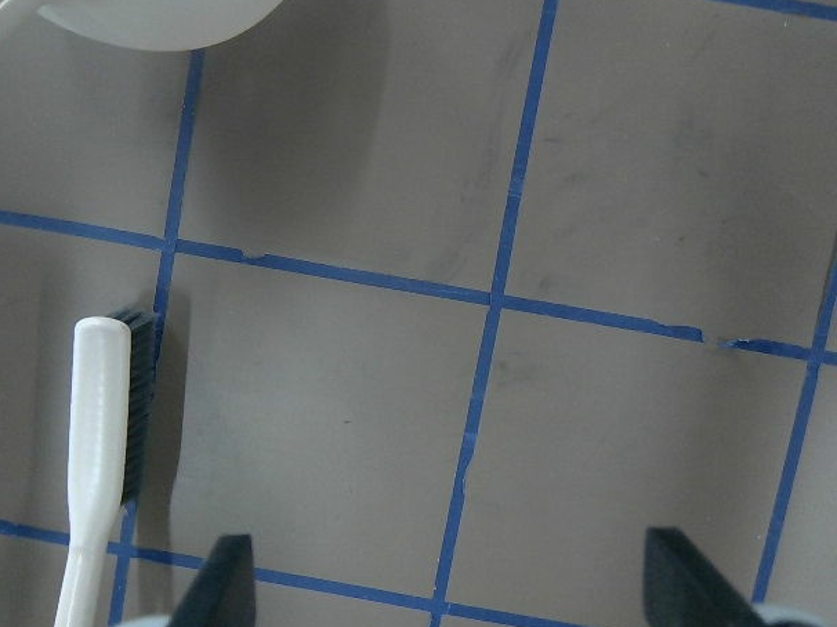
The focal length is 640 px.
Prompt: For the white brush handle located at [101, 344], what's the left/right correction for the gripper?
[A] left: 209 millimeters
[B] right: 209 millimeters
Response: A

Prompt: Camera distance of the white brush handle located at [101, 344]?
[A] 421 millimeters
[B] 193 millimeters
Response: A

